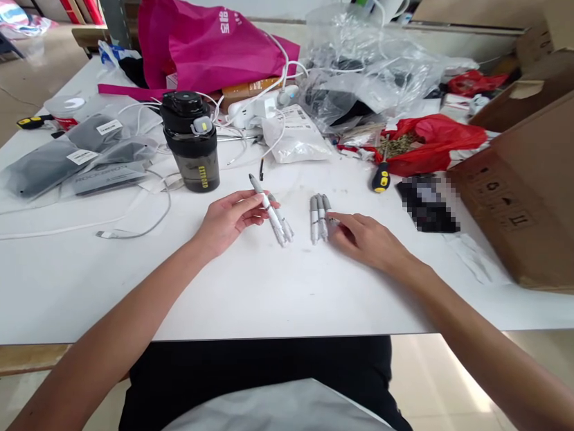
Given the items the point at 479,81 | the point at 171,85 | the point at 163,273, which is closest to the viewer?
the point at 163,273

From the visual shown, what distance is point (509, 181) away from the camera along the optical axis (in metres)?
0.51

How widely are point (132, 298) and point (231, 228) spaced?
17.5 centimetres

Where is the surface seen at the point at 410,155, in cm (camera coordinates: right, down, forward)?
(26.3, -17.4, 54.1)

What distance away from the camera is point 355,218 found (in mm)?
418

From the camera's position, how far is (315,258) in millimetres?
402

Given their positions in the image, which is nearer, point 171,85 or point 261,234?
point 261,234

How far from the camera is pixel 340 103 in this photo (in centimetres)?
56.4

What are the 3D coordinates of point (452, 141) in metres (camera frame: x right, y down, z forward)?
(0.326, -0.198, 0.520)

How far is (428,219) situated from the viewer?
0.53 m

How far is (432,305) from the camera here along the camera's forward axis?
360 millimetres

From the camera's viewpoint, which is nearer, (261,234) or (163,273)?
(163,273)

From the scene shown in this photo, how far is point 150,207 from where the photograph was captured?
15.20 inches

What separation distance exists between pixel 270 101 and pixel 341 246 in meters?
0.47

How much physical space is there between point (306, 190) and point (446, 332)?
1.234ft

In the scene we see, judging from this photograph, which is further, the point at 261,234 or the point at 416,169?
the point at 416,169

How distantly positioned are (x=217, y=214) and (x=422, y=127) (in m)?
0.62

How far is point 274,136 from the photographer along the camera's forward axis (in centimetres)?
52.7

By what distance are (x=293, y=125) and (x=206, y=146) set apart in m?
0.29

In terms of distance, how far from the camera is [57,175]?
35.7 centimetres

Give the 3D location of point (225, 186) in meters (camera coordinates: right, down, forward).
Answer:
(-0.139, -0.087, 0.466)

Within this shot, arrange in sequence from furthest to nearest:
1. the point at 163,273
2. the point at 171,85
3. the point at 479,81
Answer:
1. the point at 479,81
2. the point at 171,85
3. the point at 163,273

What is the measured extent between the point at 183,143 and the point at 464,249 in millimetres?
588
